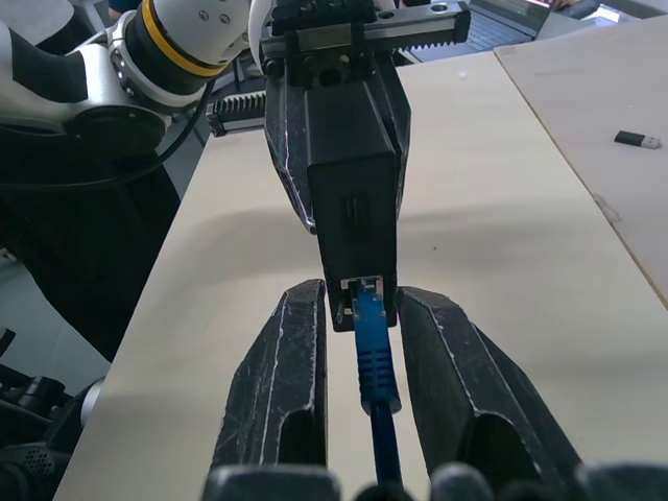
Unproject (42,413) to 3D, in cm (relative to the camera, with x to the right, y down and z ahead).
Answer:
(-32.9, 18.6, 46.5)

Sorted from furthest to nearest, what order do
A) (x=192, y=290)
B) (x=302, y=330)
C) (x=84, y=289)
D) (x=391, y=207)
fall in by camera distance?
(x=84, y=289) > (x=192, y=290) > (x=391, y=207) > (x=302, y=330)

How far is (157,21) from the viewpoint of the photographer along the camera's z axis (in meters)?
0.233

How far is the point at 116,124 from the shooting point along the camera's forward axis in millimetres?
281

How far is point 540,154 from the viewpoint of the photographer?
0.379 m

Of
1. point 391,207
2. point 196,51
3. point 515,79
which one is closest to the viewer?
point 391,207

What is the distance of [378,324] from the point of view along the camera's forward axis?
0.099 meters

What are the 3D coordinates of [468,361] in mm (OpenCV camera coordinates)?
(22, 18, 67)

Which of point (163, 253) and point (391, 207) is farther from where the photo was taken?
point (163, 253)

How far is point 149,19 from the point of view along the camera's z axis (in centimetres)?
23.4

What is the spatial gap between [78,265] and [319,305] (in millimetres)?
869

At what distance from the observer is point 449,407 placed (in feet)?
0.218

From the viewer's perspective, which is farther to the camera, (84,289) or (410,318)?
(84,289)

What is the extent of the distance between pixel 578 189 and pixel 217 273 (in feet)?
1.012

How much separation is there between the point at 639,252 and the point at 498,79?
28.8 centimetres

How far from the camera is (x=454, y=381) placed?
0.065 m

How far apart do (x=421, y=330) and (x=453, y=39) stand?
0.093 m

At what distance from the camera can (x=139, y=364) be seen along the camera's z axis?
0.296 meters

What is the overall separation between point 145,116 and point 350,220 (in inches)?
9.52

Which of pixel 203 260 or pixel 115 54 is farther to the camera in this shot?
pixel 203 260

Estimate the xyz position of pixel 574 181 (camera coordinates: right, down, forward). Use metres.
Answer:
(0.207, -0.059, 0.347)

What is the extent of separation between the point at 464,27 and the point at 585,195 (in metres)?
0.269

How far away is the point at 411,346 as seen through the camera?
0.092 meters
